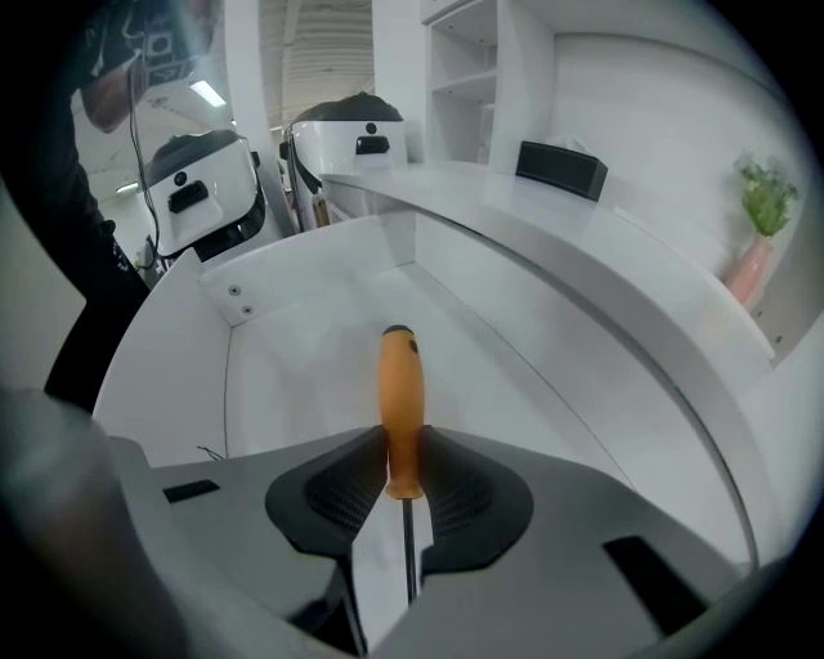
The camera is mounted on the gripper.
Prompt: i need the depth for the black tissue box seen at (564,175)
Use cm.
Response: 31.1 cm

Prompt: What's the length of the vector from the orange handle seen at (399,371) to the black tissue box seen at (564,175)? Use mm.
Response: 565 mm

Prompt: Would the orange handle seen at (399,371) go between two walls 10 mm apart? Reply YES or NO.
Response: NO

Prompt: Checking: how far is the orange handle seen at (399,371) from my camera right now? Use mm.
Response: 109 mm

